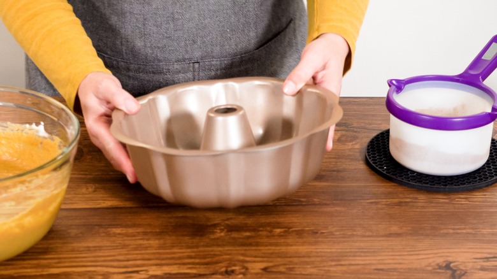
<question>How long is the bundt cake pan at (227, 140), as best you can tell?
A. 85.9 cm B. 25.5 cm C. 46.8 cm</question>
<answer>B</answer>
